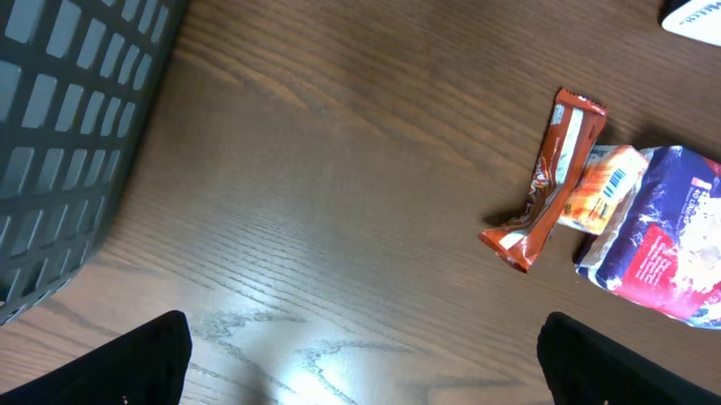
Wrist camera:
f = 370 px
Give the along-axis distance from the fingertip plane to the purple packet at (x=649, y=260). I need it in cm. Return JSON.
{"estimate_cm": 17.6}
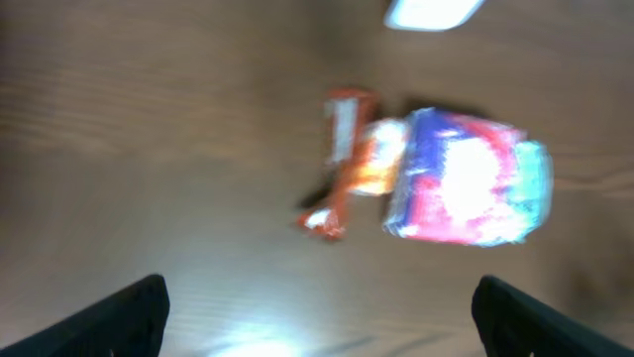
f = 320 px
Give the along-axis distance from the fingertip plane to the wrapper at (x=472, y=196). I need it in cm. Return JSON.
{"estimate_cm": 21.5}
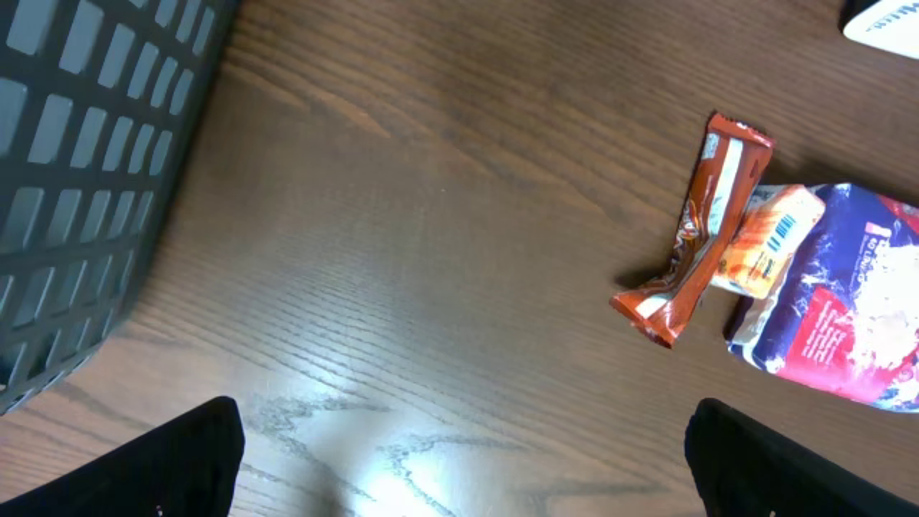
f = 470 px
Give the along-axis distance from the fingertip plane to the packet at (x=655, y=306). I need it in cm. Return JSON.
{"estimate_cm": 19.9}
